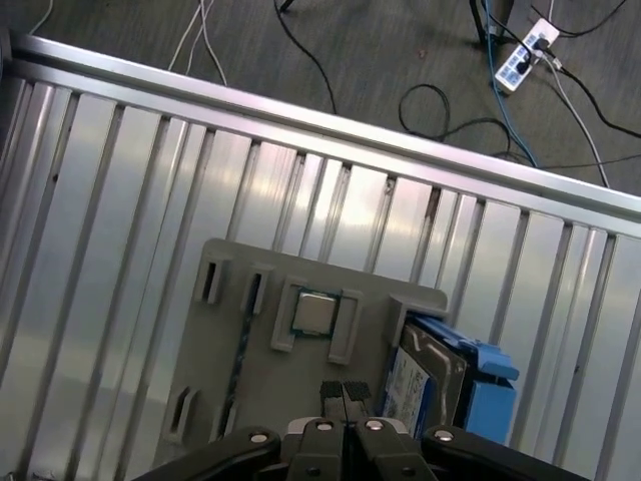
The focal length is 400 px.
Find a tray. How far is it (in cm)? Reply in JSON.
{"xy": [261, 302], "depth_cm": 30.7}
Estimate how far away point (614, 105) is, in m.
1.220
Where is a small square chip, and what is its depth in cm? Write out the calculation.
Position in the image: (315, 314)
Endpoints: (310, 335), (319, 293)
Size in the image = √((319 − 310)² + (335 − 293)²) = 43 px
Real size ≈ 3.5 cm
Depth = focal length × real size / size in the image = 400 × 3.5 / 43 = 32.6 cm
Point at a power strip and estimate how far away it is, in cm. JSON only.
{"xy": [526, 51], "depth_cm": 117.8}
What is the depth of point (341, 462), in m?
0.091
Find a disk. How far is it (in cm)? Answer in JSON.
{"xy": [433, 374], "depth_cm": 21.5}
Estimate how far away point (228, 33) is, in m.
1.194
